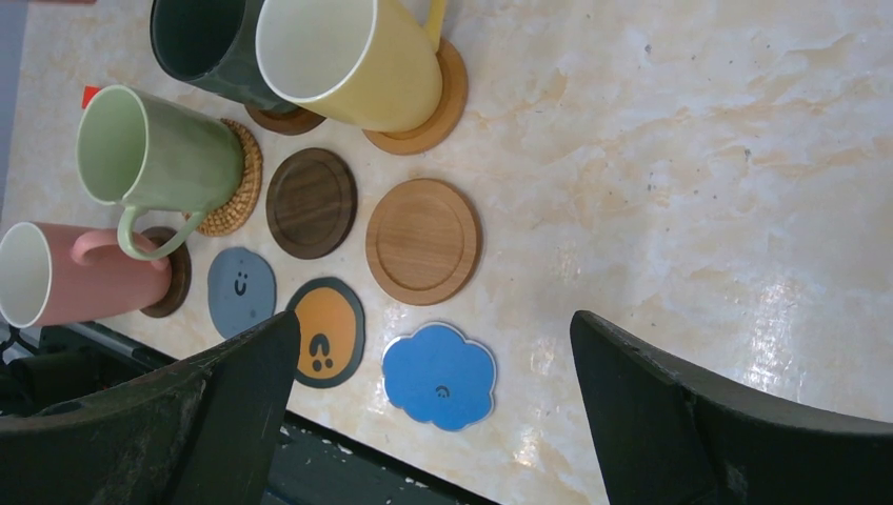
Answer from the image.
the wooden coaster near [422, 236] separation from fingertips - 17.8 centimetres
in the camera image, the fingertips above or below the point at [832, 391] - above
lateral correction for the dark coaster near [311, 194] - left
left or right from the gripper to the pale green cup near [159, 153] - left
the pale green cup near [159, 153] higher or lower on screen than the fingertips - higher
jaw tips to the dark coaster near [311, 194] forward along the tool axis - 19.4 centimetres
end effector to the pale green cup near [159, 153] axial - 18.1 centimetres
